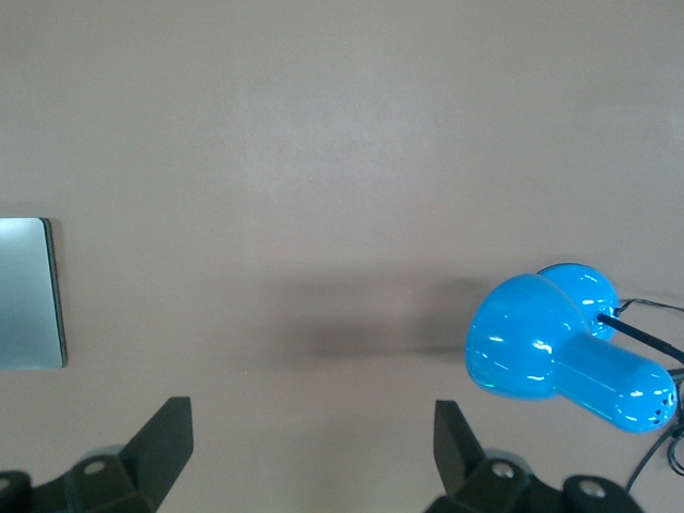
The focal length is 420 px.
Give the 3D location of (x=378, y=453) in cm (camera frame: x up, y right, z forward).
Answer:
(-28.3, 4.9, 59.6)

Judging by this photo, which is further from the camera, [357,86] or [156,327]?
[156,327]

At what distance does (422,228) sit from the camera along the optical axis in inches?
21.58

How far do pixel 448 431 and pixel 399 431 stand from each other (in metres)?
0.503

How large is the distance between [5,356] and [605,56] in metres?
0.890

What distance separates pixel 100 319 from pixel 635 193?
741mm

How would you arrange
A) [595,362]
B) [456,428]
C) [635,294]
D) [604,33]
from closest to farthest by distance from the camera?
[456,428], [595,362], [604,33], [635,294]

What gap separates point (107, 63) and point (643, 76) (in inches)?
26.78

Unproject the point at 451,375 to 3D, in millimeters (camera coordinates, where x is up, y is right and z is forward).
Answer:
(-165, 149, 578)

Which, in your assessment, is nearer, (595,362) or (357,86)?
(595,362)

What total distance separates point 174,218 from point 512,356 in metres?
0.441

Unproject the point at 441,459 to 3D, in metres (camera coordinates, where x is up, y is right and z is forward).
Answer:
(-0.067, 0.033, 0.138)

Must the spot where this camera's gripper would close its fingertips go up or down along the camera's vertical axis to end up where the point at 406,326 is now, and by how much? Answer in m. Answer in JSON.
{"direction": "down", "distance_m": 0.034}

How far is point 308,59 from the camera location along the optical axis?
51.8 centimetres

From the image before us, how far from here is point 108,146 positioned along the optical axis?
21.10 inches

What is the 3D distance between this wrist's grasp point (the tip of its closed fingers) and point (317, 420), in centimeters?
45.9

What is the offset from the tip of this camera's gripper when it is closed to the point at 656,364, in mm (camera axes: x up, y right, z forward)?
(-14, 225, 117)

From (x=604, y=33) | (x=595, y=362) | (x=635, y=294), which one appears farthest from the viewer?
(x=635, y=294)

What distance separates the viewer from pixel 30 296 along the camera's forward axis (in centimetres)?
55.7

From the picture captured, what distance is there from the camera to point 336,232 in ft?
1.803

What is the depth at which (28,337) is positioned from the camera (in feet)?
1.854

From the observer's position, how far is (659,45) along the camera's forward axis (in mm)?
512

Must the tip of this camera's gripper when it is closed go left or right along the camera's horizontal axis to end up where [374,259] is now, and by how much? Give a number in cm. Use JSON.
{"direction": "right", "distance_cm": 5.1}

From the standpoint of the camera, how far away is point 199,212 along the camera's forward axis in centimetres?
54.7

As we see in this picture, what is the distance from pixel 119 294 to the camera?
1.852ft

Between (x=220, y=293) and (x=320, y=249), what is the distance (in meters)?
0.149
